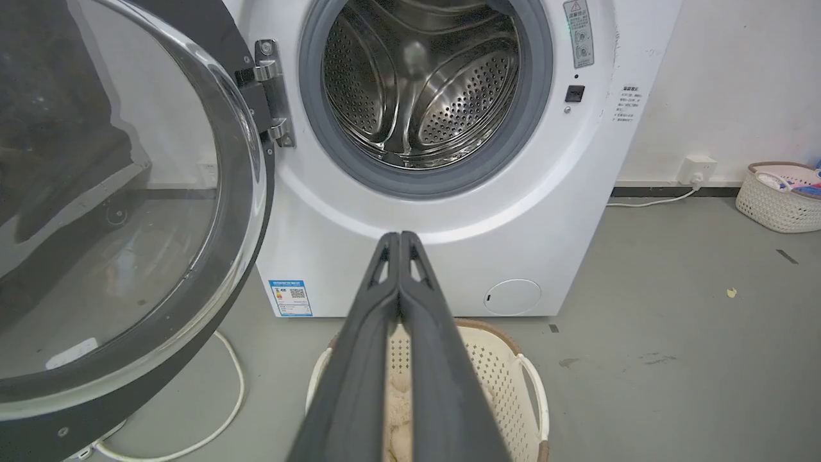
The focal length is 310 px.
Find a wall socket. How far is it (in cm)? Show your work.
Pixel: (700, 164)
Opposite edges: (689, 185), (704, 155)
Apparent size = √((704 - 689)² + (185 - 155)²) = 34 px
Actual size ≈ 10.9 cm
Depth = focal length × actual size / apparent size = 310 × 10.9 / 34 = 99.4 cm
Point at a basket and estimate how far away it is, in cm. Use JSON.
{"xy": [500, 361], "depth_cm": 49.5}
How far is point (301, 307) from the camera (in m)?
0.64
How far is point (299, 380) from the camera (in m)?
0.58
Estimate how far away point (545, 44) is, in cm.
38.7
